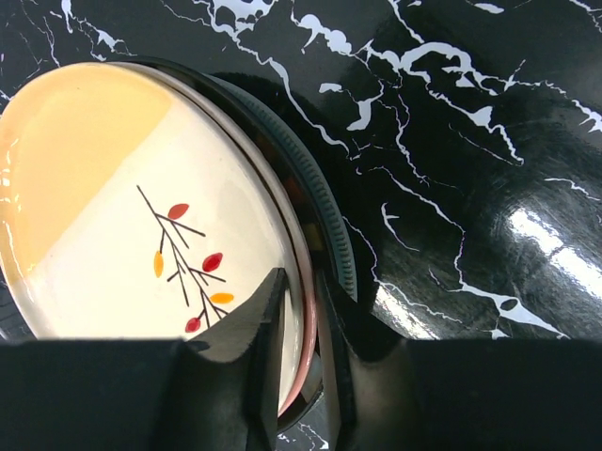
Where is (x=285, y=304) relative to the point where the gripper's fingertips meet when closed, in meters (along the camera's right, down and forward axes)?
(-0.006, 0.011, -0.002)

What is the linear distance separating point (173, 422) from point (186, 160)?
0.126 m

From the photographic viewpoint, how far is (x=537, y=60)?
5.31 inches

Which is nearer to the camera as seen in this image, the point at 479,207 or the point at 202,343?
the point at 202,343

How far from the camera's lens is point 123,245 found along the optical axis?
0.191 meters

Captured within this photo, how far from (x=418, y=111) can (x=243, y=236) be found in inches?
3.60

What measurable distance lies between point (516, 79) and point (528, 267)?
0.250ft

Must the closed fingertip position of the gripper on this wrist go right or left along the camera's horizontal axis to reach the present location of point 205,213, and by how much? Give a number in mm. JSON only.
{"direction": "left", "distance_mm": 41}

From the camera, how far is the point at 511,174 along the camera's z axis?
0.486ft

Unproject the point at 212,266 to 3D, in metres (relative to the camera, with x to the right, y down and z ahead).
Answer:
(-0.042, 0.017, 0.166)

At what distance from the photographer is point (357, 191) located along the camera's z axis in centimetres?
17.8

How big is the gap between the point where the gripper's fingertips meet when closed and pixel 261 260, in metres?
0.018

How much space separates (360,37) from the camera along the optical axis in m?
0.160

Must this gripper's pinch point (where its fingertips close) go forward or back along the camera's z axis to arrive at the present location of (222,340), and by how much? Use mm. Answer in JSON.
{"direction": "back", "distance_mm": 72}

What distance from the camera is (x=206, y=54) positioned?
7.69 inches

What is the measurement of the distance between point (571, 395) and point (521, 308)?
0.149m

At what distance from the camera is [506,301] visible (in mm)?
161

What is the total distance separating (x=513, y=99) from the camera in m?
0.141

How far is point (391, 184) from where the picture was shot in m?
0.170

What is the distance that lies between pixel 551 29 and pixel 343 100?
3.22 inches

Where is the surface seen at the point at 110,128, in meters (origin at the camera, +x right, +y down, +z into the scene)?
(-0.089, -0.046, 0.167)

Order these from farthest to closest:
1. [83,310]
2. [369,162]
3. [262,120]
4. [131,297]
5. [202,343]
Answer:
[83,310]
[131,297]
[369,162]
[262,120]
[202,343]

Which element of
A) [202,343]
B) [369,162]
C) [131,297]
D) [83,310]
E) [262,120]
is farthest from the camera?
[83,310]

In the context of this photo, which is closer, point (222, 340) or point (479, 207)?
point (222, 340)

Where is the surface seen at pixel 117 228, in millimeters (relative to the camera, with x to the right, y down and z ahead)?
(-97, 0, 190)

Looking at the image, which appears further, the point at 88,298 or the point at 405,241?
the point at 88,298

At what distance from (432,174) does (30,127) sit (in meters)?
0.204
